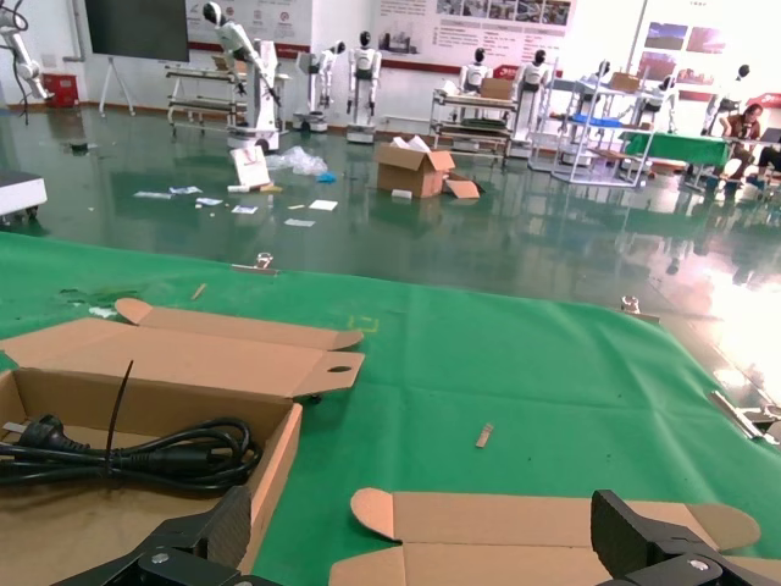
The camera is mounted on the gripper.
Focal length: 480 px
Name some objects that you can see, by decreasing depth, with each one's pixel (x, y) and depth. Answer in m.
- white humanoid robot: [319, 68]; 6.153 m
- white humanoid robot: [365, 61]; 6.020 m
- black display screen: [155, 29]; 5.988 m
- red box: [64, 89]; 5.983 m
- white humanoid robot: [471, 77]; 5.811 m
- white humanoid robot: [533, 76]; 5.371 m
- white humanoid robot: [260, 128]; 5.282 m
- white humanoid robot: [730, 98]; 4.969 m
- clear plastic bag: [297, 159]; 4.864 m
- white humanoid robot: [666, 93]; 4.791 m
- open cardboard box: [421, 173]; 4.168 m
- white paper sheet: [325, 205]; 3.766 m
- open cardboard box: [190, 368]; 0.439 m
- black power cable: [215, 455]; 0.363 m
- open cardboard box: [460, 540]; 0.337 m

